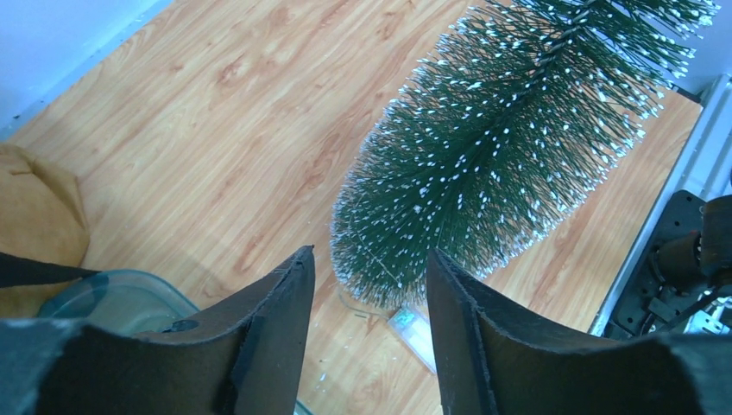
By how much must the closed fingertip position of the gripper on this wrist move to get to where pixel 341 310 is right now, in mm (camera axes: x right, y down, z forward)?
(-33, 94, 267)

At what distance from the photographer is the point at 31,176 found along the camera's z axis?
413mm

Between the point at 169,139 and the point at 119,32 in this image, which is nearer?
the point at 169,139

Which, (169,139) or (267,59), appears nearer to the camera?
(169,139)

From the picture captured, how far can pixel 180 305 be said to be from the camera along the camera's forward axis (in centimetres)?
33.3

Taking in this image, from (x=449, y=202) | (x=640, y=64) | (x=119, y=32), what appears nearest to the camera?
(x=640, y=64)

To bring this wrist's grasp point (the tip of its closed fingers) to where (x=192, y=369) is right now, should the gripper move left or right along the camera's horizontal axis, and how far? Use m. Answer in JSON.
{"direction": "left", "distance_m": 0.021}

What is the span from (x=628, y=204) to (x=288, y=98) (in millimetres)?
459

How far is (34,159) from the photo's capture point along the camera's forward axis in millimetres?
444

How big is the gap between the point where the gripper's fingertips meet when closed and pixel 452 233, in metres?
0.055

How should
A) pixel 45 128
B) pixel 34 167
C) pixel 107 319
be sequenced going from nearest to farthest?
pixel 107 319 → pixel 34 167 → pixel 45 128

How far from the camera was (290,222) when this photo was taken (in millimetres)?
445

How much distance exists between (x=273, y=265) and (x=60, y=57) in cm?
40.5

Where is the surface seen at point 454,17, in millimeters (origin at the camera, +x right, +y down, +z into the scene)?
(121, -286, 549)

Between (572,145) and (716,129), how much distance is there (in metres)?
0.536

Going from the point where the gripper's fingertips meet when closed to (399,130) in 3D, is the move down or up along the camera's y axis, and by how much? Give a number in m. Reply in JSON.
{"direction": "up", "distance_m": 0.055}

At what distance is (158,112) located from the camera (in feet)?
1.588

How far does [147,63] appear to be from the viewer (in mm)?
507

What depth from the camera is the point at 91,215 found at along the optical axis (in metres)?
0.439

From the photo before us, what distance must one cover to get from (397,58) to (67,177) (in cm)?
44.6

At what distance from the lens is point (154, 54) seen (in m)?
0.512

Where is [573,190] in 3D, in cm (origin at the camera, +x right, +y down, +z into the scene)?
(8.2, -0.8, 15.2)

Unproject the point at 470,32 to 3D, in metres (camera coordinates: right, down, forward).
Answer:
(0.038, -0.069, 0.144)

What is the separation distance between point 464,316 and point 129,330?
44.1cm

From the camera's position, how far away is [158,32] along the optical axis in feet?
1.717

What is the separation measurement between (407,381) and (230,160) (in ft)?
1.095

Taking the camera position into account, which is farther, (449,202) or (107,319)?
(107,319)
